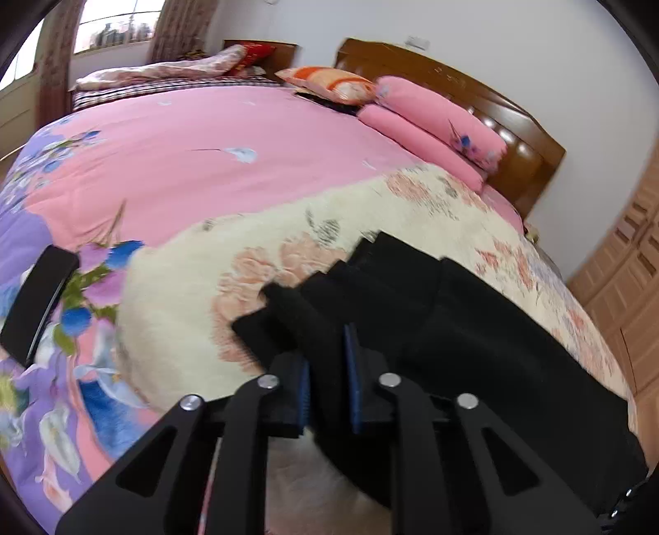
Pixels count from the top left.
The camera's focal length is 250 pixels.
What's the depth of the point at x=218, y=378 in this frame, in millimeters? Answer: About 115 millimeters.
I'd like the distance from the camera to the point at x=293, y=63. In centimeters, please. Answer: I'd say 190.2 centimeters.
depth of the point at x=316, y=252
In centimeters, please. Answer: Depth: 20.2 centimeters.
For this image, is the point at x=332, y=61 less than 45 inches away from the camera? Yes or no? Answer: no
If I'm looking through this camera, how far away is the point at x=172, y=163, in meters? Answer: Depth: 0.409 meters.
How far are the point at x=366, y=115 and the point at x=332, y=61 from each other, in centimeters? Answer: Roughly 127.2 centimeters.
